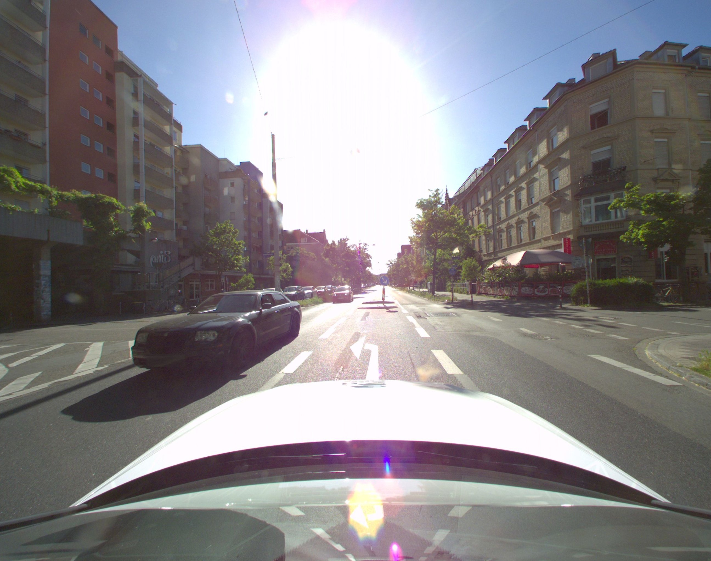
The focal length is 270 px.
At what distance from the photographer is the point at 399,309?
14.3 m

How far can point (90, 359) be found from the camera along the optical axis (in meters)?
6.22

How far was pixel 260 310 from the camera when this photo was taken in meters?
6.18

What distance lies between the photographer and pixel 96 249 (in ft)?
62.9

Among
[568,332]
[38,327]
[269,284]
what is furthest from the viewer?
[269,284]

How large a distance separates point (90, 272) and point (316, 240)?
53.9 metres

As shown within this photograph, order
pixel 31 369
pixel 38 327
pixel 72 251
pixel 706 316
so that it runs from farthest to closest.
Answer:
1. pixel 72 251
2. pixel 38 327
3. pixel 706 316
4. pixel 31 369

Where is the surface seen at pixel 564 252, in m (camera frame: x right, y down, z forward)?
(15.39, -1.97, 20.11)

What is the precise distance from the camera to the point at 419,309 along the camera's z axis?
14265mm

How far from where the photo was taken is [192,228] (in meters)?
41.3

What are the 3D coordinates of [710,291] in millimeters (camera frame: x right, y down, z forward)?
(19345, 714, 14717)

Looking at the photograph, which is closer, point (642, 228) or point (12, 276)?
point (642, 228)

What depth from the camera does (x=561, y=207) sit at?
73.2 ft

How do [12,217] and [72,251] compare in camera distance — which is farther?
[72,251]

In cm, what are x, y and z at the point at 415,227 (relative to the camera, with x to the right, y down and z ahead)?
(555, -508, 2681)

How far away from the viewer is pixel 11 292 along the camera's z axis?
22566mm

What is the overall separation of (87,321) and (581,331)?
2552cm

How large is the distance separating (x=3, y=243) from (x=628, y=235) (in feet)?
125

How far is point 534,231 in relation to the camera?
2708cm

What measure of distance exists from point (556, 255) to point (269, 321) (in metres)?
21.9

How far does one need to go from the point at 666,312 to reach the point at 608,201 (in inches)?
468

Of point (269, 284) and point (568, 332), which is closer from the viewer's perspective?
point (568, 332)

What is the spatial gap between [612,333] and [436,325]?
4.59 meters
